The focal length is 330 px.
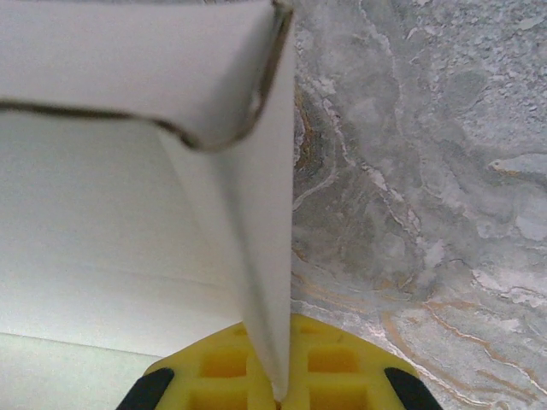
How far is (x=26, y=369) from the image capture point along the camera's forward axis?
0.15 m

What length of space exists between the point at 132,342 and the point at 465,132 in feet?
0.47

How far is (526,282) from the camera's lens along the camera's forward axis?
0.355 ft

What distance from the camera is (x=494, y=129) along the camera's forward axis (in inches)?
3.92

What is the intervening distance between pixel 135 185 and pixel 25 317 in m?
0.08

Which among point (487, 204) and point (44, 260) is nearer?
point (487, 204)

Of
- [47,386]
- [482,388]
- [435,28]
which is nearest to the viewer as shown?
[435,28]

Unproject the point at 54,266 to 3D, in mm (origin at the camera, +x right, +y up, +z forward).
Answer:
(-85, -23, 127)

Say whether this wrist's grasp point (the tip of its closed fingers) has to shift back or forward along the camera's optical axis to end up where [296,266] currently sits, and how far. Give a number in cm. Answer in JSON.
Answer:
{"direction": "forward", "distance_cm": 2.5}

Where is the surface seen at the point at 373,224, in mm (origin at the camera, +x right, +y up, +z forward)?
(33, -6, 111)

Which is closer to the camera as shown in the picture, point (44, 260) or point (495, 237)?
point (495, 237)

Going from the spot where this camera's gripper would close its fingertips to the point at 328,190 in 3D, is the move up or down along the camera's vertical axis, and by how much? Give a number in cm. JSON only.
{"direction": "up", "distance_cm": 4.0}

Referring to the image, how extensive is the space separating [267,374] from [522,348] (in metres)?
0.10

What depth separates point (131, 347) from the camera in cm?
13.6

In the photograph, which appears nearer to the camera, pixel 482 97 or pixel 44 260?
pixel 482 97

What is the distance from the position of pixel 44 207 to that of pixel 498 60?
0.510ft

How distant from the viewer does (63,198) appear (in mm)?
117

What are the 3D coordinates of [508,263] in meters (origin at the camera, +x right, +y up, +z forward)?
(0.076, -0.019, 0.108)

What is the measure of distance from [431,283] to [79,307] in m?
0.13

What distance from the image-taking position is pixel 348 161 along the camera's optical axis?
4.24 inches

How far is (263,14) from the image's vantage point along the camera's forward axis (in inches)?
3.84

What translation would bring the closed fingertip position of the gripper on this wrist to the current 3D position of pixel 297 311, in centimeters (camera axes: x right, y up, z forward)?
(0.7, -0.3, 2.9)

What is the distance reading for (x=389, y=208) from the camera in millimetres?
109

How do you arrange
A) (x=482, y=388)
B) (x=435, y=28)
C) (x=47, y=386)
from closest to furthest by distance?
1. (x=435, y=28)
2. (x=482, y=388)
3. (x=47, y=386)

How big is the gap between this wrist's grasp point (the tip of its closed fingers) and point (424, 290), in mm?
55

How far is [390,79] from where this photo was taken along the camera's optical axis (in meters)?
0.10

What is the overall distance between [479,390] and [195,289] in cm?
10.9
